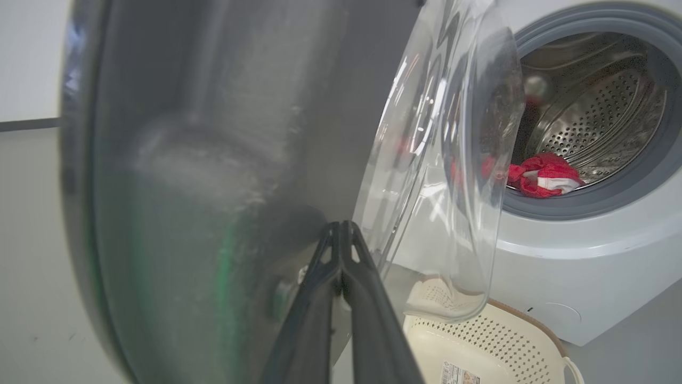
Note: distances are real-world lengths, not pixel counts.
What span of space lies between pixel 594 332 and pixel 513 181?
1.209ft

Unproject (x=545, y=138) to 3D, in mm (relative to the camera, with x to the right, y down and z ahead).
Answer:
(572, -133, 709)

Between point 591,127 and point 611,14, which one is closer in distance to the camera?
point 611,14

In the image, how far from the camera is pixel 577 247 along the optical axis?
47.5 cm

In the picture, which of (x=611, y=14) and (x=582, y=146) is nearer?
(x=611, y=14)

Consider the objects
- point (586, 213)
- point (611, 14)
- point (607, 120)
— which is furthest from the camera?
point (607, 120)

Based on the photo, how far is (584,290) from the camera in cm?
49.2

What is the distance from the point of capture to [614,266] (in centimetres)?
44.7

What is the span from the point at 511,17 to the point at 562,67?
1.282ft

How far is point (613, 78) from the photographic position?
575 millimetres

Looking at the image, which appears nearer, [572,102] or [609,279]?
[609,279]

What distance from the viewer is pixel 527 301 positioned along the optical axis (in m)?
0.56

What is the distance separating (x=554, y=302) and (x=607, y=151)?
424 mm

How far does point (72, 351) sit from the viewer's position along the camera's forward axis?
0.43 meters

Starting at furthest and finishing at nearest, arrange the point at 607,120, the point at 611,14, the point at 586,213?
the point at 607,120, the point at 586,213, the point at 611,14

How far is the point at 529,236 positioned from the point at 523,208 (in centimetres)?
6.4

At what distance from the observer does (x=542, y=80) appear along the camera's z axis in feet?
2.12

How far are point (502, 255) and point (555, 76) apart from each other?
474mm

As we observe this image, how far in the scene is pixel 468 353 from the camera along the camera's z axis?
0.55 metres

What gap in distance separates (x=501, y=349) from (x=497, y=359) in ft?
0.08

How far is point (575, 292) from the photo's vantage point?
0.50m

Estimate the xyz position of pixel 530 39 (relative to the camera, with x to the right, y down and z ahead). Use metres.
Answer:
(0.273, -0.211, 0.360)

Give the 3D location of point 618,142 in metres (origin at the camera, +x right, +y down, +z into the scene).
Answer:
(0.699, -0.112, 0.619)
